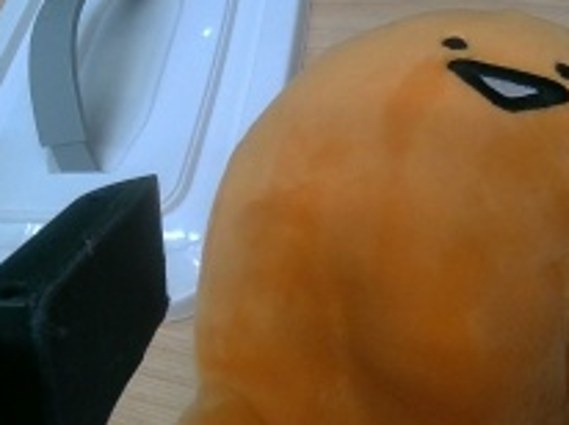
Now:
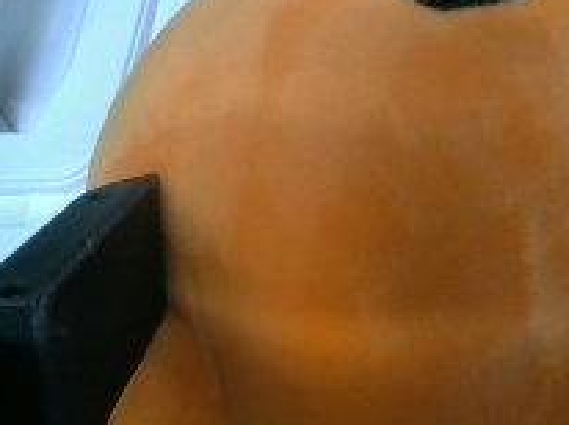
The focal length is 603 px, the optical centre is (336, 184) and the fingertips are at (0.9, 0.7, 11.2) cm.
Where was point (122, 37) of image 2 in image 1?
[195, 96]
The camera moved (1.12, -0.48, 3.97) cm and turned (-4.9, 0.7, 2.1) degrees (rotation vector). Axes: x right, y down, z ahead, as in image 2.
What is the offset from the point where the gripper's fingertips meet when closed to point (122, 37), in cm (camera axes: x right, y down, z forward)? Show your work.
Same point in image 1: (195, 96)
Lens distortion: small
With the camera's turn undone = (195, 96) rotated by (4.9, -0.7, -2.1) degrees = (181, 48)
Parallax in x = 181 - 122 = 59 px
Pixels from centre = 181 - 336 = -155 px
Depth = (focal length · move right - pixels from centre · move ahead) / parallax = (603 · 1.12 - (-155) · 3.97) / 59 = (675.36 - (-615.35)) / 59 = 1290.71 / 59 = 21.9 cm
Right of the camera = (x - centre x) · depth / focal length = (122 - 336) · 21.9 / 603 = -7.8 cm
Down from the camera = (y - centre y) · depth / focal length = (37 - 184) · 21.9 / 603 = -5.3 cm
From the fingertips = (right, down, depth) - fingertips = (-7.8, -5.3, 21.9) - (0.9, 0.7, 11.2) = (-8.7, -6.0, 10.7) cm
Between the fingers? no
